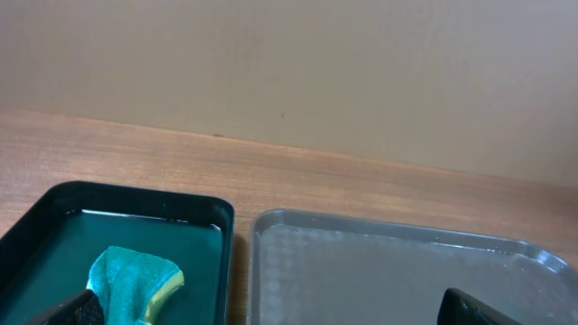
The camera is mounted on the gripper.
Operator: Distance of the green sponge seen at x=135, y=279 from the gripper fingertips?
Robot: 0.208 m
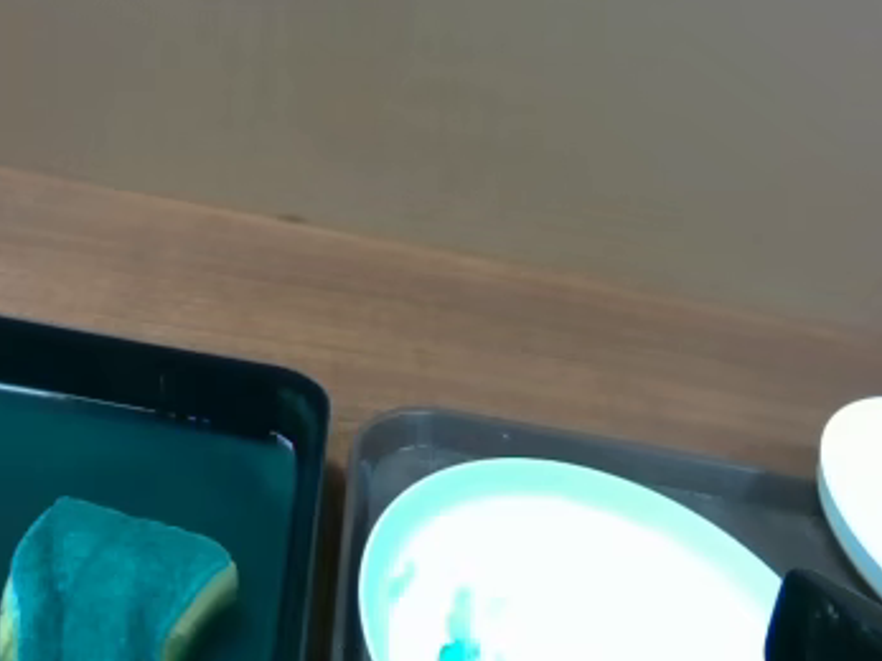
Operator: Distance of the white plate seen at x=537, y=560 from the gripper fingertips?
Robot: 0.283 m
